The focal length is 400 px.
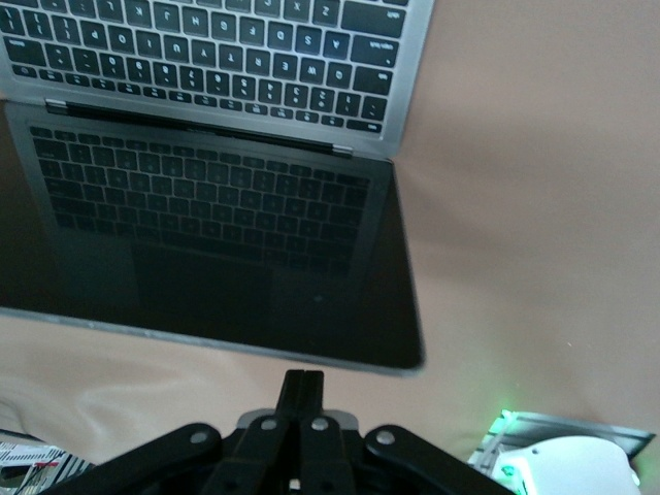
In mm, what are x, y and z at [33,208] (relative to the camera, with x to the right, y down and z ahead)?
(-146, -20, 193)

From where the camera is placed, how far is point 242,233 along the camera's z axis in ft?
0.658

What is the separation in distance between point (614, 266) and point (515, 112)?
0.596 feet

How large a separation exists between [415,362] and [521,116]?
23.2 centimetres

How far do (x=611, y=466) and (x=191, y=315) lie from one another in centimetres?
55.1

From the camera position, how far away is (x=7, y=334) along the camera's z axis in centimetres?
46.1

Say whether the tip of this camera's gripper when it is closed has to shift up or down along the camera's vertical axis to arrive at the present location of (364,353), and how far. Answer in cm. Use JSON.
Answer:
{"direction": "up", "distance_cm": 2.2}

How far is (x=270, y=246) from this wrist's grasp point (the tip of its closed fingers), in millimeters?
71

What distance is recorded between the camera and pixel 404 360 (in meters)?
0.143

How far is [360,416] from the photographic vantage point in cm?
50.6

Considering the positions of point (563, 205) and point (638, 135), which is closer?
point (638, 135)

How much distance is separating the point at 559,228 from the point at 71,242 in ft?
1.160

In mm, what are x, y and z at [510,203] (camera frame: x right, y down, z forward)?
(149, -38, 332)

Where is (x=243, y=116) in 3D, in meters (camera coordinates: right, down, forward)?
(-0.066, -0.099, 0.297)

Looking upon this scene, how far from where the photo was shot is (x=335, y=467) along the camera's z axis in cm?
9.1

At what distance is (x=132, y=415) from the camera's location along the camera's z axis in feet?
1.760

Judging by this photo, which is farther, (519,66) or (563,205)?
(563,205)

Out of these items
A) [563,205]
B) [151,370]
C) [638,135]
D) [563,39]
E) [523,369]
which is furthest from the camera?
[151,370]

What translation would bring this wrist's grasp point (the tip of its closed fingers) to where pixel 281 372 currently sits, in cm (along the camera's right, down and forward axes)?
(-5.0, 8.6, 30.5)

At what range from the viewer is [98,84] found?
29.0cm

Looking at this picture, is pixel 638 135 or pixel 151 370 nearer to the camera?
pixel 638 135

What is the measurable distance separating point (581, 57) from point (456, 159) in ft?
0.341

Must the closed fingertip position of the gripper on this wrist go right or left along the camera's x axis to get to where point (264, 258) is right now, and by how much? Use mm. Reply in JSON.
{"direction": "left", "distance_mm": 21}

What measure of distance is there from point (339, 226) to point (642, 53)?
0.242 metres

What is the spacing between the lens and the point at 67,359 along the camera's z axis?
480 mm

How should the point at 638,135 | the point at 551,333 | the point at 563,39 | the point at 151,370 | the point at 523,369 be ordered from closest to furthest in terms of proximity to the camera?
the point at 563,39 → the point at 638,135 → the point at 551,333 → the point at 523,369 → the point at 151,370

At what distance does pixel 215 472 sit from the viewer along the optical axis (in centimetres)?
9.0
